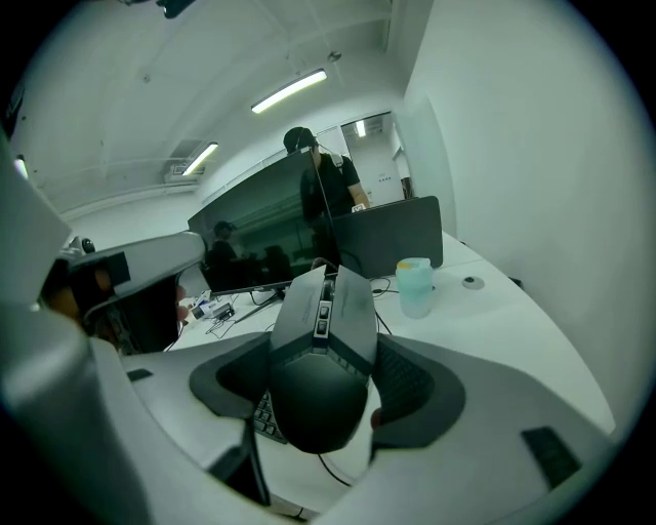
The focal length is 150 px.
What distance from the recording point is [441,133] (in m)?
1.21

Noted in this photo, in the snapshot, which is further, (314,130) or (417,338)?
(314,130)

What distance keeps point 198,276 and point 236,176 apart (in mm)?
3103

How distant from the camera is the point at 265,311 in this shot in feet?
1.87

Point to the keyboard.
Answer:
[265,418]

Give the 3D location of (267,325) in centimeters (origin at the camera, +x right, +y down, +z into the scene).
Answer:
(-20.6, 22.6, 48.3)

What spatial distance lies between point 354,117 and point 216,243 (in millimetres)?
2867

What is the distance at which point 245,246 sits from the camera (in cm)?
48.0

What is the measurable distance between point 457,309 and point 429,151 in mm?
2287

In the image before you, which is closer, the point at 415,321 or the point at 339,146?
the point at 415,321

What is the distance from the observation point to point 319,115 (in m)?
2.09

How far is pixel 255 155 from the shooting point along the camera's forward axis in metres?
2.64

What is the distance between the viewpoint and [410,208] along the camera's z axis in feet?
1.35

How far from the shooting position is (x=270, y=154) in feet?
8.46

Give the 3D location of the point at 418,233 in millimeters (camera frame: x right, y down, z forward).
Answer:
(278, -79, 430)

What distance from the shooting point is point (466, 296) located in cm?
31.7

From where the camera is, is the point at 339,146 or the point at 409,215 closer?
the point at 409,215

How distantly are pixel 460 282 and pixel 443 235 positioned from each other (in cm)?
44.9

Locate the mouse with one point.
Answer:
(320, 364)
